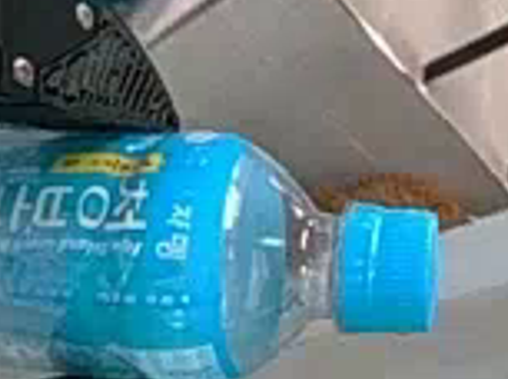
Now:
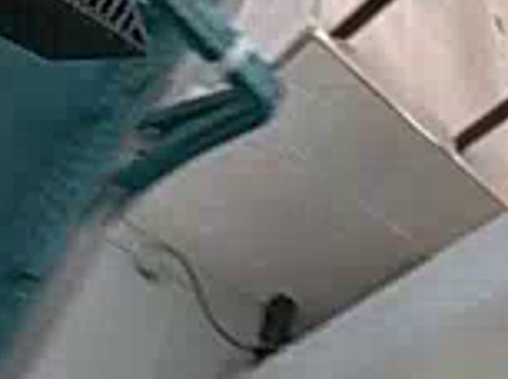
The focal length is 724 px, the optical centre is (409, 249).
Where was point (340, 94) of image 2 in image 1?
[313, 9]
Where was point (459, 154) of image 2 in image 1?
[425, 85]
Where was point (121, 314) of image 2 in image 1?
hidden
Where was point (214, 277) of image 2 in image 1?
hidden
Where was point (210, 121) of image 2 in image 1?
moved
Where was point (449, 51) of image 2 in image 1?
out of view
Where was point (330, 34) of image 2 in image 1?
out of view
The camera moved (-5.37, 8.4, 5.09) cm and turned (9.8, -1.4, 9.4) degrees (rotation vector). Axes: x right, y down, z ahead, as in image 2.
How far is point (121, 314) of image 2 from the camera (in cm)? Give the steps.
Same point in image 1: hidden, so can't triangulate
Depth ~ 132.8 cm
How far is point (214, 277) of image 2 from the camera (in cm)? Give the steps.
Same point in image 1: hidden, so can't triangulate
Depth ~ 139.4 cm
